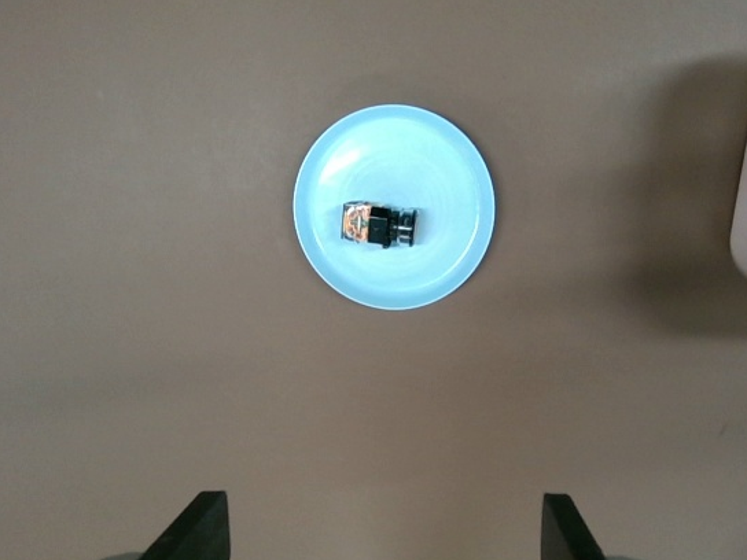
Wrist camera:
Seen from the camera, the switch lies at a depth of 47.9 cm.
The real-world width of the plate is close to 18.6 cm.
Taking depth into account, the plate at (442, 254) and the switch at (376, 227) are 7.2 cm apart.
